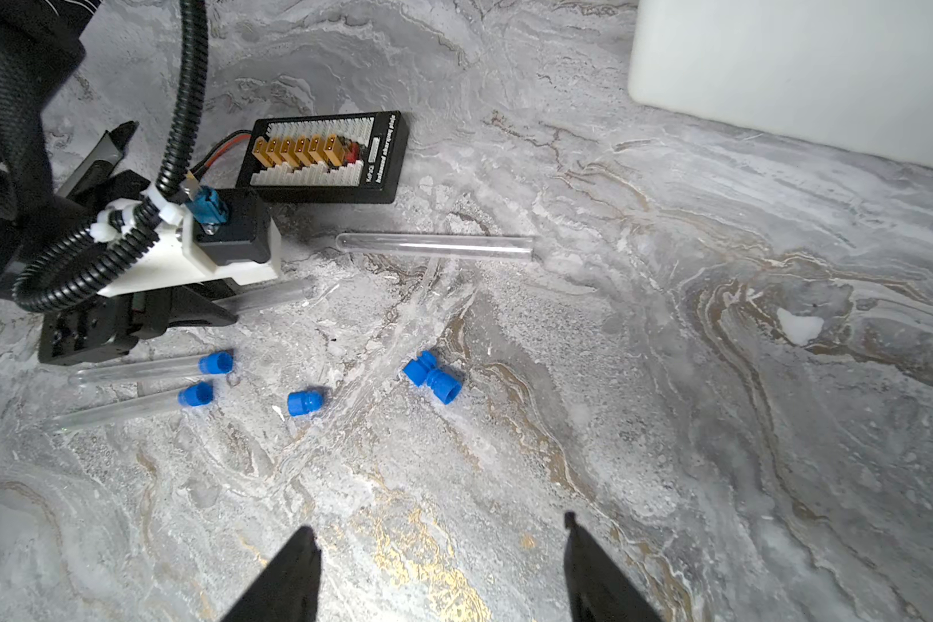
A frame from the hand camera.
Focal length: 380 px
In the frame, the test tube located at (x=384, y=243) relative to the bright blue plastic stopper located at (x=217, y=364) is on the right.
Compared with the jaws, the black rectangular connector board located at (x=312, y=157) is further to the left in the image.
In image terms, the vertical direction the test tube must move to reach the bright blue plastic stopper is down.
